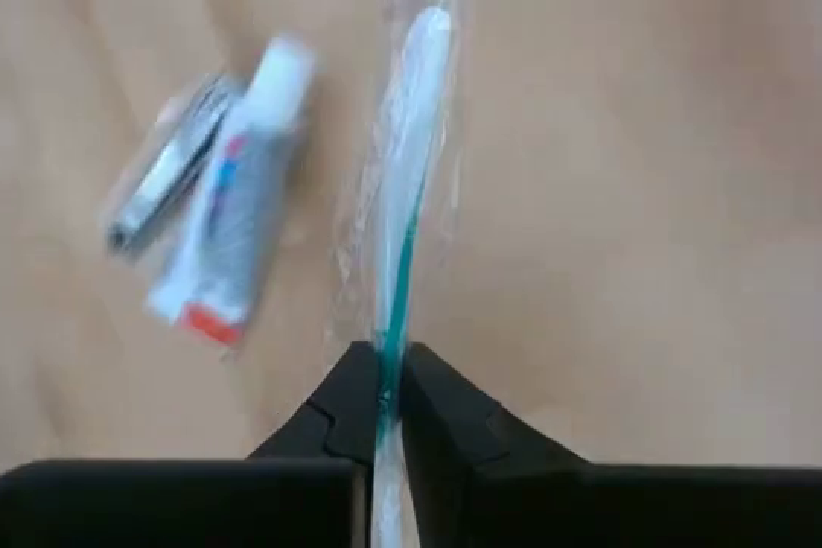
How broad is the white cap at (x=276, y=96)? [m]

0.017m

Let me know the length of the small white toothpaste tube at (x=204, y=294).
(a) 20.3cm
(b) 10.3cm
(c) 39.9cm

(b) 10.3cm

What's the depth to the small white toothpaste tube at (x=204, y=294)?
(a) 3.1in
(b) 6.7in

(b) 6.7in

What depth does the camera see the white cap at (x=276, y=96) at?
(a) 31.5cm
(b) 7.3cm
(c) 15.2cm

(c) 15.2cm

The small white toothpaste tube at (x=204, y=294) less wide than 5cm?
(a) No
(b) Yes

(b) Yes

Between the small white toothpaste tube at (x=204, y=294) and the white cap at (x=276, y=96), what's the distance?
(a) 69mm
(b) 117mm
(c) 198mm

(a) 69mm

